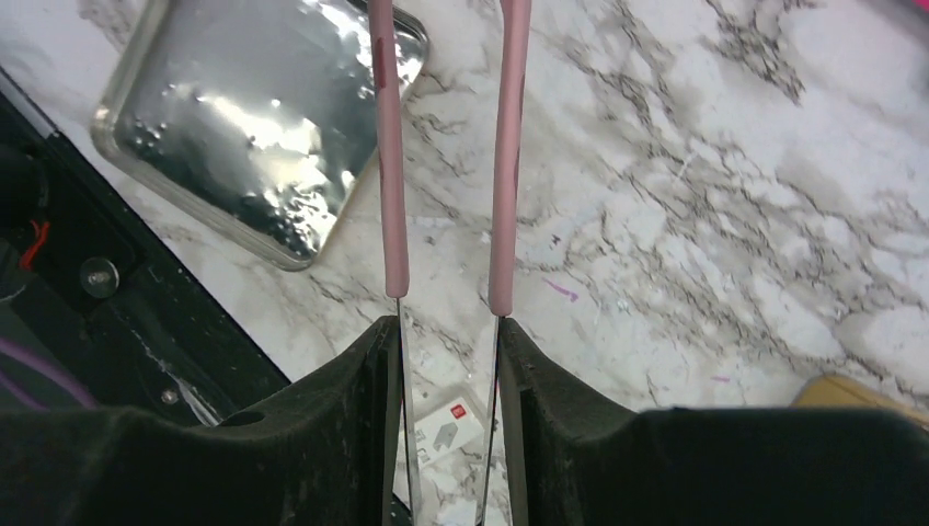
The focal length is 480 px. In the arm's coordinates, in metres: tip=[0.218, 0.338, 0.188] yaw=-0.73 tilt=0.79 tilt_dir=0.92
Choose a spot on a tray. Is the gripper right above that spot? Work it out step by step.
Tray: pixel (233, 123)
Spot straight below the gripper: (483, 271)
Error right in the picture ≈ -0.169 m
Error up in the picture ≈ 0.103 m
Picture right, in the arm's axes = (cos(yaw), sin(yaw)) = (cos(-0.73), sin(-0.73)) = (0.745, -0.667)
Picture up, in the arm's axes = (-sin(yaw), cos(yaw)) = (0.667, 0.745)
Move = error right · picture right + error up · picture up = -0.169 · (0.745, -0.667) + 0.103 · (0.667, 0.745) = (-0.057, 0.189) m
Target = tip + move = (0.218, 0.338) + (-0.057, 0.189) = (0.161, 0.527) m
Length of the move = √((-0.057)² + 0.189²) = 0.197 m
Lined up (within 0.02 m)? 0.197 ≥ 0.02, so no
